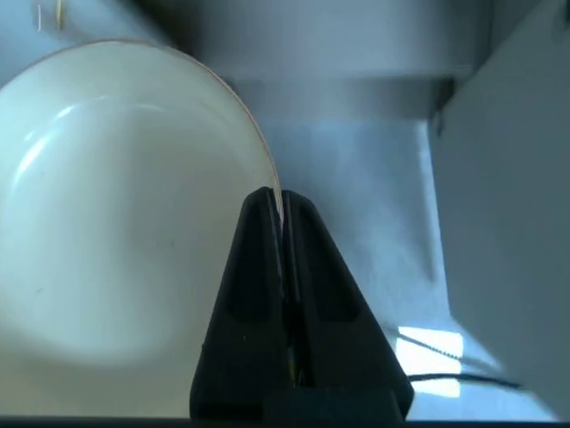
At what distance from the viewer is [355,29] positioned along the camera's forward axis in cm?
54.5

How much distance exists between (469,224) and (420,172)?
0.354m

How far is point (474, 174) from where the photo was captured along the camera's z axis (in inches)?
22.77

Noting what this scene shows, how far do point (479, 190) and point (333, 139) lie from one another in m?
0.468

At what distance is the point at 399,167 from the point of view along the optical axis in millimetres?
961

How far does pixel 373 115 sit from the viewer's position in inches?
33.87

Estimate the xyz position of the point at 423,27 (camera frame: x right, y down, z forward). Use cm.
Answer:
(18.4, -25.1, 53.8)

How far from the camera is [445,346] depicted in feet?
3.211

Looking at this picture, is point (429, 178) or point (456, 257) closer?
point (456, 257)

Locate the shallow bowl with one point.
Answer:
(96,226)

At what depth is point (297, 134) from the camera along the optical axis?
993 mm

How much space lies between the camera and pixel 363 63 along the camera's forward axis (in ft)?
1.809

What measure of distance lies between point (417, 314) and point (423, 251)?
0.155 meters

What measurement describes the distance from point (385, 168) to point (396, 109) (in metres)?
0.160

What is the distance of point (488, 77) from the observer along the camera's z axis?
50.4cm

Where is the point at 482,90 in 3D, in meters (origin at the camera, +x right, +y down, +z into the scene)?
(0.254, -0.160, 0.525)
